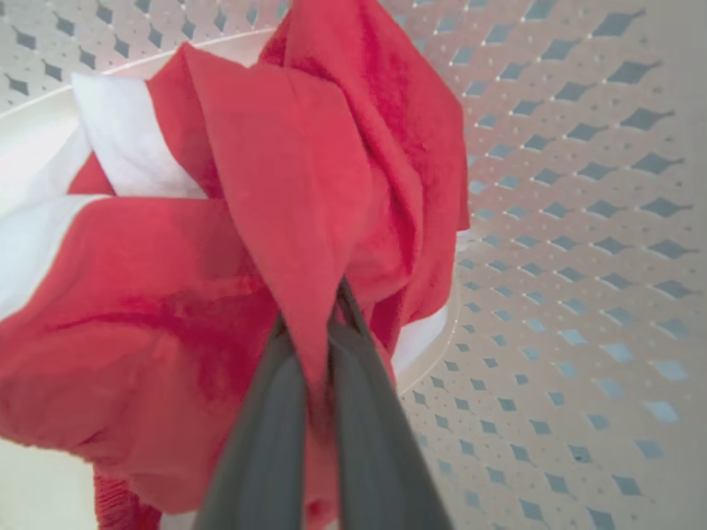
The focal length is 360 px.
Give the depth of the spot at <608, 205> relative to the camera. 4.1 inches
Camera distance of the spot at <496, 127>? 4.8 inches
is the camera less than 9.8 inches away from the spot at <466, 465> yep
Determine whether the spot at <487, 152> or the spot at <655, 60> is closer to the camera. the spot at <655, 60>
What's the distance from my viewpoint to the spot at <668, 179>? 3.5 inches
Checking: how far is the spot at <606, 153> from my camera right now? 3.9 inches
